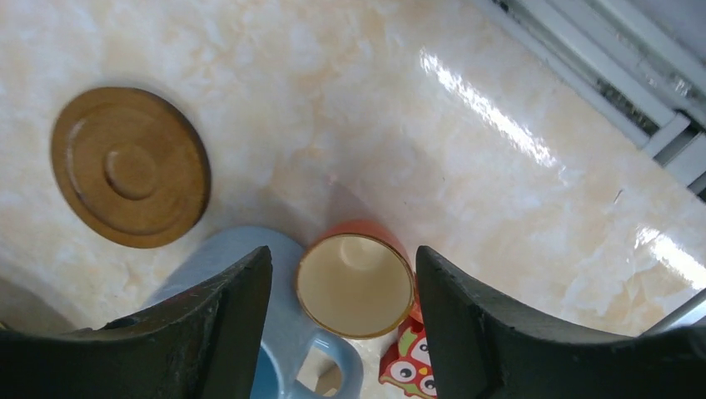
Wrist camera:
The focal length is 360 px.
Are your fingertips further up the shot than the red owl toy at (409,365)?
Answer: yes
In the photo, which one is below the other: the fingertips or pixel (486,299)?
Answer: pixel (486,299)
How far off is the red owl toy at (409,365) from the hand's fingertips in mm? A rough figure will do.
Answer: about 140 millimetres
